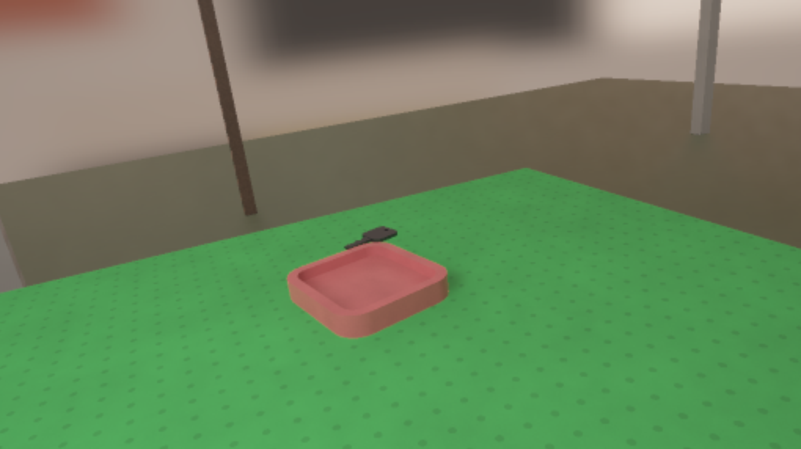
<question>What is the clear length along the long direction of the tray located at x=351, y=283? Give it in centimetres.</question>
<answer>8 centimeters</answer>
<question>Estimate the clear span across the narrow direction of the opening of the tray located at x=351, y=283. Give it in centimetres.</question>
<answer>7 centimeters</answer>
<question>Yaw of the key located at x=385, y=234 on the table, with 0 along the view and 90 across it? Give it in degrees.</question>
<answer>52 deg</answer>
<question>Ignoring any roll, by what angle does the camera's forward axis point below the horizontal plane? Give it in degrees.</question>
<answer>20 deg</answer>
